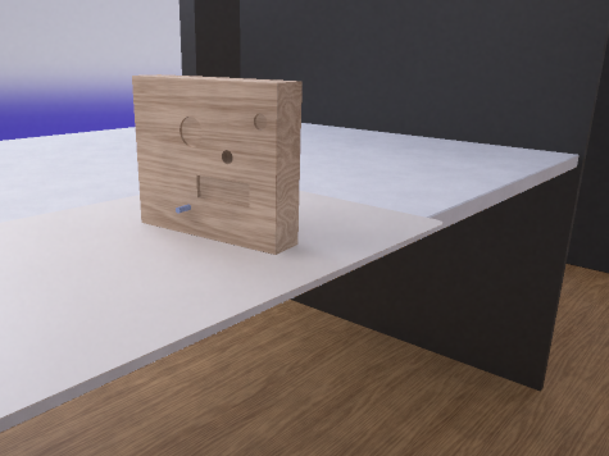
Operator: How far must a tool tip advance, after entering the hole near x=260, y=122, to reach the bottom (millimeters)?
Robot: 4 millimeters
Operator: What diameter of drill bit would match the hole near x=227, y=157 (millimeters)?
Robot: 16 millimeters
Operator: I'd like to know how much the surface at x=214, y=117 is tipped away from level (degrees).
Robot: 90 degrees
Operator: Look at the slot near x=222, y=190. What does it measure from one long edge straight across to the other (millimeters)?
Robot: 27 millimeters
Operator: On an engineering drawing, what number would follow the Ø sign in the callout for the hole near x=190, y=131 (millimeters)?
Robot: 34 millimeters
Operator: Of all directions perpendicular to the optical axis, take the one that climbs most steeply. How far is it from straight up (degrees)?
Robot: 17 degrees
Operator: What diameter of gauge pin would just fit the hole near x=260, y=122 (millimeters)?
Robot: 17 millimeters
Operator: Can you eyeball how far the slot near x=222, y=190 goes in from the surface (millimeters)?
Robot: 5 millimeters
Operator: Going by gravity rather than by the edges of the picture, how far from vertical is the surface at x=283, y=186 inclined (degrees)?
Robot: 0 degrees
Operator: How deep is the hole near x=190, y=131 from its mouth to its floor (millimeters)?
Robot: 3 millimeters
